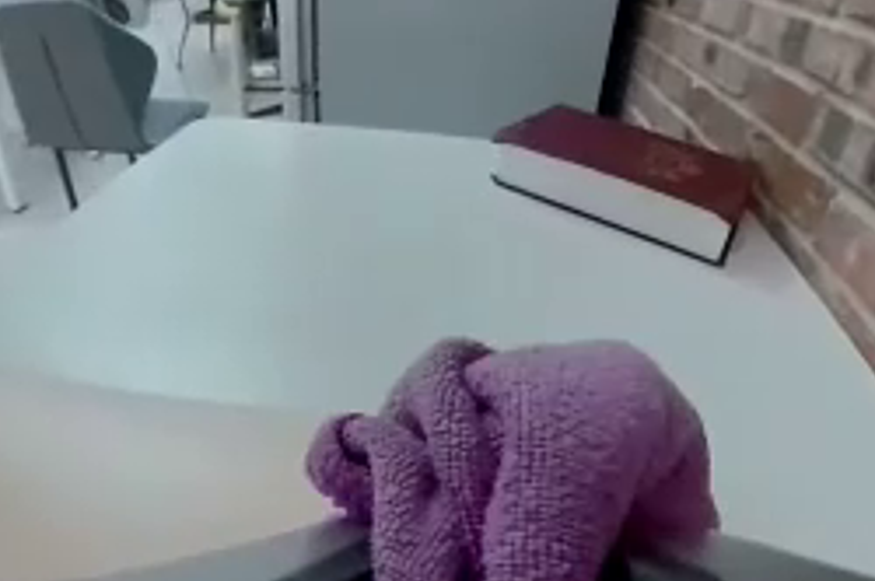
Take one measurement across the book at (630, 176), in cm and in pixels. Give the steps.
Actual span: about 22.0 cm
Edges: (505, 130), (741, 218)
Apparent span = sqrt((741 - 505)^2 + (218 - 130)^2) = 252 px
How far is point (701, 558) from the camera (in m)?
0.08
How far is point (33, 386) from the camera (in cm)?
22.6
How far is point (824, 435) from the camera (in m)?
0.27
